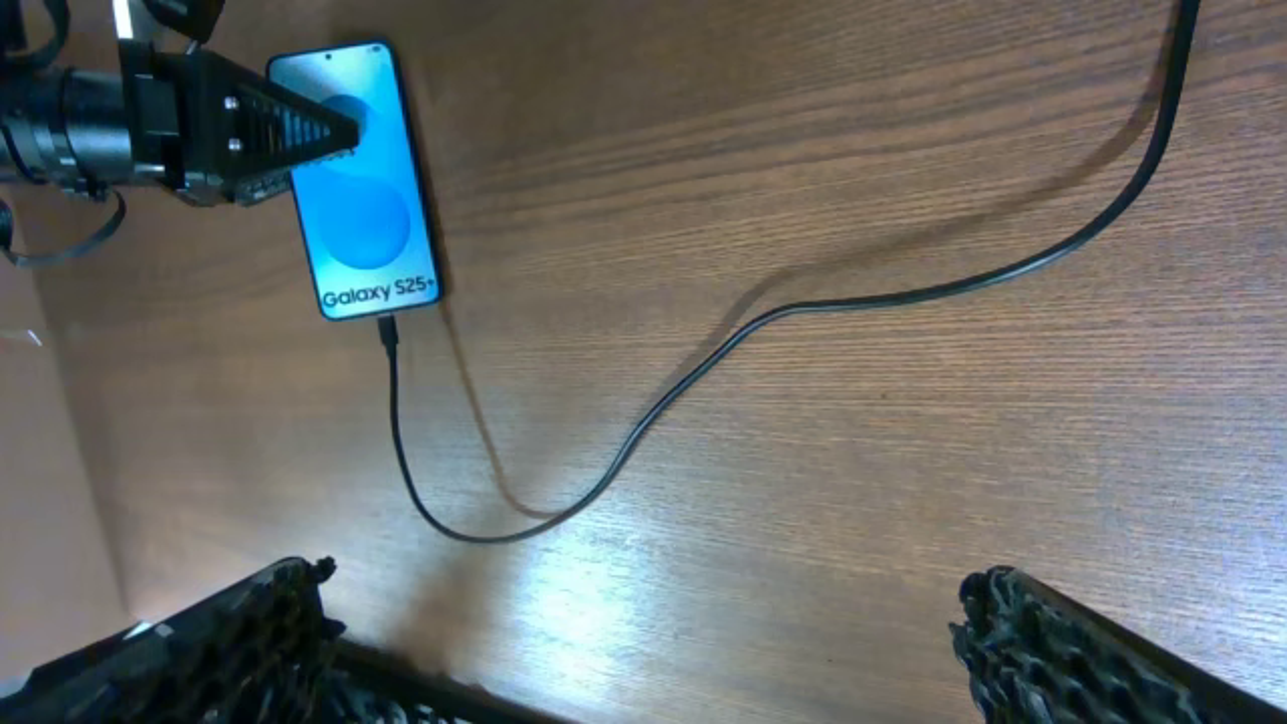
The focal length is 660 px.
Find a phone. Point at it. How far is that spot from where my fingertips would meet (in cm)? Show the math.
Where the fingertips would meet: at (636, 600), depth ≈ 9.5 cm
Phone: at (358, 192), depth ≈ 39.4 cm
Ahead = object depth - fingertip depth = 39.4 - 9.5 = 29.9 cm
Right of the fingertips ≈ -16.9 cm
Down from the fingertips ≈ -13.7 cm
Total distance = √(ahead² + right² + down²) = √(29.9² + (-16.9)² + (-13.7)²) = 37.0 cm
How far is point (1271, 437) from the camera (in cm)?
20.9
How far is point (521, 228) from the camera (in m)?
0.366
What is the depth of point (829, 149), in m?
0.268
